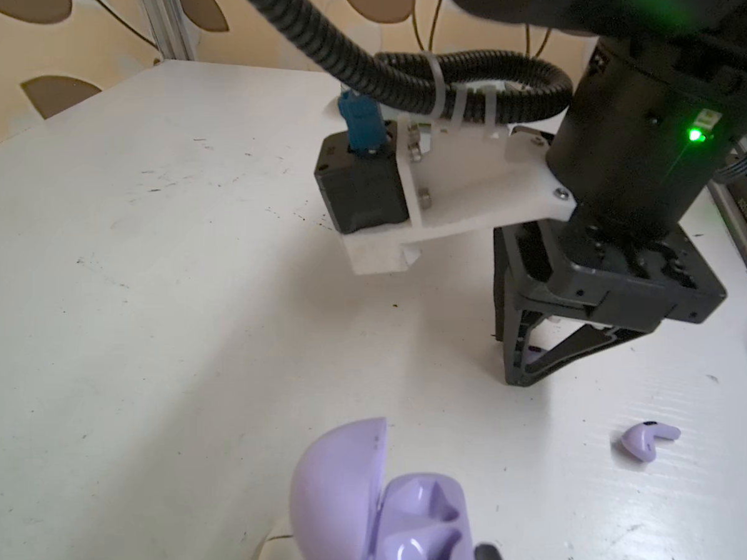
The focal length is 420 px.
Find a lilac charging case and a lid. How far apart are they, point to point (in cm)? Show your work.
Lilac charging case: at (384, 543), depth ≈ 7.9 cm
Lid: at (339, 470), depth ≈ 8.8 cm
Offset in the image plane ≈ 1.5 cm
Depth offset = 8.8 - 7.9 = 0.9 cm
Total distance = sqrt(offset in the image plane^2 + depth offset^2) = sqrt(1.5^2 + 0.9^2) = 1.7 cm
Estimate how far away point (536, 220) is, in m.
0.155
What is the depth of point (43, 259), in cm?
30.7
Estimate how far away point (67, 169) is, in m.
0.397
